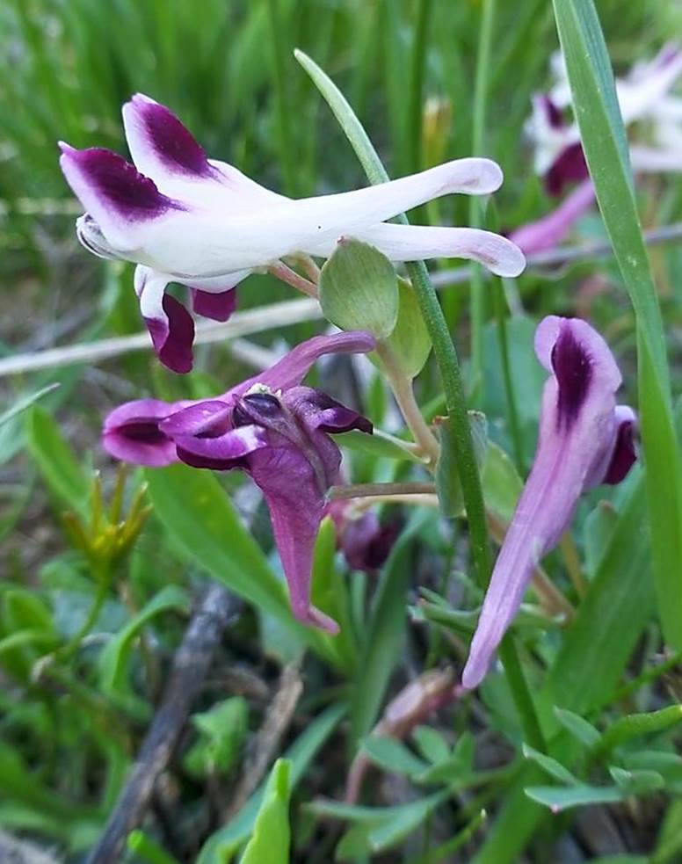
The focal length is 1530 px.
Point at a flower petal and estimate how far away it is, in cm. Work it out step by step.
Position in the image: (552, 468)
Endpoints: (475, 685), (597, 334)
Size in pixels = √((597 - 475)² + (685 - 334)²) = 372 px
Actual size ≈ 2.1 cm
Distance from the camera = focal length × actual size / size in pixels = 1530 × 2.1 / 372 = 8.6 cm
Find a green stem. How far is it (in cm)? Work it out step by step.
Position in the image: (447, 380)
Endpoints: (300, 53), (542, 749)
Size in pixels = √((542 - 300)² + (749 - 53)²) = 737 px
Actual size ≈ 4.0 cm
Distance from the camera = focal length × actual size / size in pixels = 1530 × 4.0 / 737 = 8.3 cm
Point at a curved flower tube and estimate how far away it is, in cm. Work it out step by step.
Position in the image: (243, 221)
Endpoints: (81, 217), (520, 252)
Size in pixels = √((520 - 81)² + (252 - 217)²) = 440 px
Actual size ≈ 2.3 cm
Distance from the camera = focal length × actual size / size in pixels = 1530 × 2.3 / 440 = 8.0 cm
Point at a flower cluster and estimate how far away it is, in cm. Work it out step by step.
Position in the image: (298, 417)
Endpoints: (78, 220), (632, 453)
Size in pixels = √((632 - 78)² + (453 - 220)²) = 601 px
Actual size ≈ 3.2 cm
Distance from the camera = focal length × actual size / size in pixels = 1530 × 3.2 / 601 = 8.1 cm
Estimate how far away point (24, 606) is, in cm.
11.7
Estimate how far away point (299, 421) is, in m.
0.080
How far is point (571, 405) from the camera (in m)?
0.088
